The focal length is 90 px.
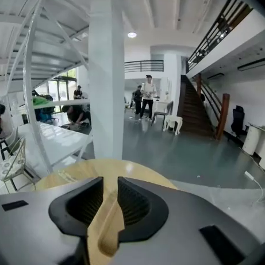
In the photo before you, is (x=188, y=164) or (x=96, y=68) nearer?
(x=96, y=68)

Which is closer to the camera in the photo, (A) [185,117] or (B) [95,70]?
(B) [95,70]

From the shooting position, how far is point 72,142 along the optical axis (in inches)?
27.82

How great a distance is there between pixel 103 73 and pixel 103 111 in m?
0.278

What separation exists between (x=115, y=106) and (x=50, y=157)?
652 millimetres

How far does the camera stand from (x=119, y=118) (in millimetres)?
717

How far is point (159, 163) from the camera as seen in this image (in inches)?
47.89

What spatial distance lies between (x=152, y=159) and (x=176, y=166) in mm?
356

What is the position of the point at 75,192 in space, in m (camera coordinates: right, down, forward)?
(-0.047, 0.054, 0.055)

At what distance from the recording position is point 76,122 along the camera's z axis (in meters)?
1.917

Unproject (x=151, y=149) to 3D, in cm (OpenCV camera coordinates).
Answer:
(32.7, 30.0, 152.9)

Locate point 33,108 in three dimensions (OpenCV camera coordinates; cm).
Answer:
(-47.5, -12.8, 24.1)

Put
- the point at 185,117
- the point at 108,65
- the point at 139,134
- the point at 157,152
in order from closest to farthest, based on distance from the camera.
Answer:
the point at 108,65
the point at 157,152
the point at 139,134
the point at 185,117

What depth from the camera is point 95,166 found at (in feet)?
1.240

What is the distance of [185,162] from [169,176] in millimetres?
453

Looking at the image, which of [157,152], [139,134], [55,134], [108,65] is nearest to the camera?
[108,65]

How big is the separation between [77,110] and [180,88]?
2783 mm

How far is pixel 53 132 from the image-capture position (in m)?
0.848

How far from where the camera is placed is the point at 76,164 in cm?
35.7

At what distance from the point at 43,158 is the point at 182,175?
1.417 m

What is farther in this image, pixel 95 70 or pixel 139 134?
pixel 139 134

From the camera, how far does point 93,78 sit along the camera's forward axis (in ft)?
1.805

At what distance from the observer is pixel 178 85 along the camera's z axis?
206.1cm
